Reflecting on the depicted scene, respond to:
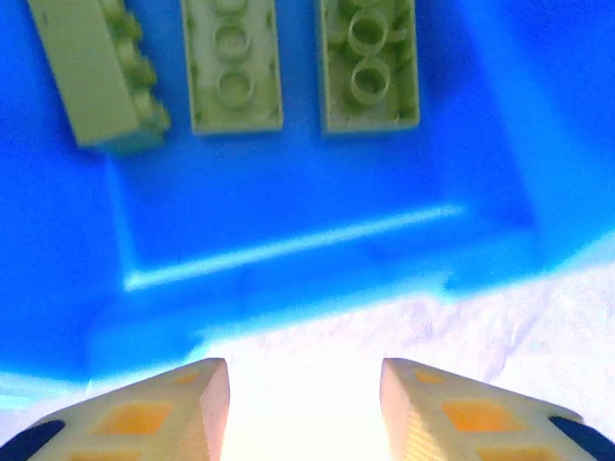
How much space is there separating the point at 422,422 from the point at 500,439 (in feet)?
0.038

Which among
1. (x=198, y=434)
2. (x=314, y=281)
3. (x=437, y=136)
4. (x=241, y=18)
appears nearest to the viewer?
(x=198, y=434)

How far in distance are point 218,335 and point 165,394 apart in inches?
1.45

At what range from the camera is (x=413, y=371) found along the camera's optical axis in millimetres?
81

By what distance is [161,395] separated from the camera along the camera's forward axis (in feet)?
0.232

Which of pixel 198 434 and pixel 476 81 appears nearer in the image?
pixel 198 434

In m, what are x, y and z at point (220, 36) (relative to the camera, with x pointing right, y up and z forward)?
(-0.031, 0.069, 0.137)

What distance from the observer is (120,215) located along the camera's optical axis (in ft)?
0.478

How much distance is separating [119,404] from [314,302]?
0.174ft

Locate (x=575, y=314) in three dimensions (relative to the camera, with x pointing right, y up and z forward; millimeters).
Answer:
(119, -37, 173)

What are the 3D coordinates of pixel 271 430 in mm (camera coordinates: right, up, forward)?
(-15, -85, 164)

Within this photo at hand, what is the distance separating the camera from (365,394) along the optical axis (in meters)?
0.167

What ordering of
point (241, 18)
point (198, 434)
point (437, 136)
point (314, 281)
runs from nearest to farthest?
point (198, 434) < point (314, 281) < point (241, 18) < point (437, 136)

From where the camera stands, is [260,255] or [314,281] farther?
[260,255]

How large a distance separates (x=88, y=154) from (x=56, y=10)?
0.044m

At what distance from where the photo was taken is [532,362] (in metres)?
0.173

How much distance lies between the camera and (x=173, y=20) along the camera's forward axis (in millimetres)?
145

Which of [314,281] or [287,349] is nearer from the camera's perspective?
[314,281]

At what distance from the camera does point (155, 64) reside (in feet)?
0.477

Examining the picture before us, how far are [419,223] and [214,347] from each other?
0.316ft

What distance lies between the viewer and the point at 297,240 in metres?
0.154

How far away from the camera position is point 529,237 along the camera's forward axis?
4.45 inches

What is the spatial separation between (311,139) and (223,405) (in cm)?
10.2
